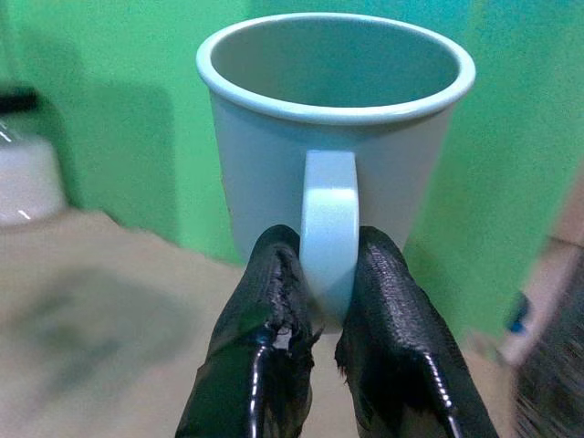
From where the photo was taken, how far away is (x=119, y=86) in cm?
39.8

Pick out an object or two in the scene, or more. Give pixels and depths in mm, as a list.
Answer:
- pale blue mug (333, 137): 86 mm

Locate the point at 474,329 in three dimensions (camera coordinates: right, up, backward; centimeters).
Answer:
(14.7, -9.3, -29.4)

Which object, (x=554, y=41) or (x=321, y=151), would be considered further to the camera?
(x=554, y=41)

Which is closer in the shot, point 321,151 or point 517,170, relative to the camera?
point 321,151

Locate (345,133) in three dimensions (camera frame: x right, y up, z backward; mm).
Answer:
(12, 19, -85)

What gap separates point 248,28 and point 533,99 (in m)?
0.190

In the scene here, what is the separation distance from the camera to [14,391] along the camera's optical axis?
0.816 ft

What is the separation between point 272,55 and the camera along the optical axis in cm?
14.7

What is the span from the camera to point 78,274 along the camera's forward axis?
1.213ft

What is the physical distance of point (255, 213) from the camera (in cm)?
12.1

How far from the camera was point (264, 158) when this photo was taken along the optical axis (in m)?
0.100

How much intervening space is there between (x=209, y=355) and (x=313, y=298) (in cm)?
2.4

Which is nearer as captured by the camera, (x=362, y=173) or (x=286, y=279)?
(x=286, y=279)

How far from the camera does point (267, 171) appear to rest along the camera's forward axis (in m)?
0.102

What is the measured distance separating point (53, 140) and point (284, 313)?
0.508 meters

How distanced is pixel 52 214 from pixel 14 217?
0.130 ft

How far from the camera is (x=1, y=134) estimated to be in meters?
0.407
